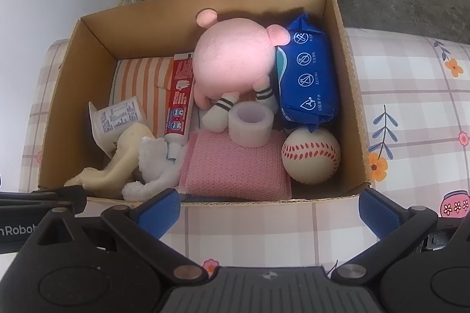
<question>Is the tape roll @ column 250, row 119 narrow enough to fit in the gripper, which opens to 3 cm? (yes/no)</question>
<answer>No</answer>
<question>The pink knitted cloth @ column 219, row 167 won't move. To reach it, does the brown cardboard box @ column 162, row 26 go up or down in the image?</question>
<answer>down</answer>
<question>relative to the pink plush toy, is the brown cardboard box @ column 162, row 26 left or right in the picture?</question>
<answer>left</answer>
